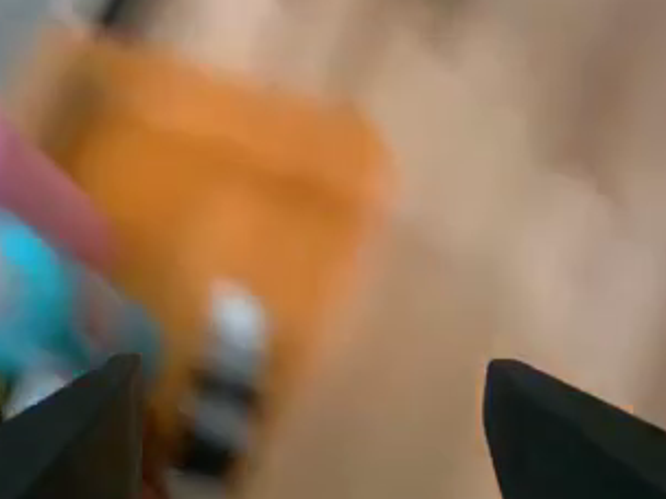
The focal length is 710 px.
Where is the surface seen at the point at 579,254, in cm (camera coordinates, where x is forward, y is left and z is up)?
(35.7, -11.7, -0.3)

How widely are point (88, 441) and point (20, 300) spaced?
154 mm

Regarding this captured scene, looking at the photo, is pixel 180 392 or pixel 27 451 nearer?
pixel 27 451

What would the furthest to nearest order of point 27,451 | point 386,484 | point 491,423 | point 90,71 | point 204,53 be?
1. point 204,53
2. point 90,71
3. point 386,484
4. point 491,423
5. point 27,451

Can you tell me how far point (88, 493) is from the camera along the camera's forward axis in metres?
0.08

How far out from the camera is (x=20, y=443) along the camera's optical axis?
7.3 centimetres

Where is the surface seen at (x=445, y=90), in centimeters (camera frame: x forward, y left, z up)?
(38.8, -5.8, 8.4)

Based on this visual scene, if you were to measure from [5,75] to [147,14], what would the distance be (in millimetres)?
1144

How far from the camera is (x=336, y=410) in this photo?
0.34 meters

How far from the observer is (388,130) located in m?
0.38

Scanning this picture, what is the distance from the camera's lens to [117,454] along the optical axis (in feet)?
0.29

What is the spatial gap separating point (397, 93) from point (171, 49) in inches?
5.16

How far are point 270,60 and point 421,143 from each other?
0.319 feet

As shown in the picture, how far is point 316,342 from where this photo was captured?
1.149 feet

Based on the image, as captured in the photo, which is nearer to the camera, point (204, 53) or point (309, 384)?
point (309, 384)

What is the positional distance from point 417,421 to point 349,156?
5.05 inches

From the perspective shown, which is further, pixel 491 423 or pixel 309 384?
pixel 309 384

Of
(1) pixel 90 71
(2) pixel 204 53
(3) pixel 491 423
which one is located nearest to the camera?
(3) pixel 491 423

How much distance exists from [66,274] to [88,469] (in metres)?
0.16

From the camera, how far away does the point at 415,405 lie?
0.34 m

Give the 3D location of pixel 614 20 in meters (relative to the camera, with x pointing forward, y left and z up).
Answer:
(0.394, -0.146, 0.120)

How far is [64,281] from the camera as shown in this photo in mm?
224

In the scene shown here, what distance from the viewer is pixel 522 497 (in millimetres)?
97
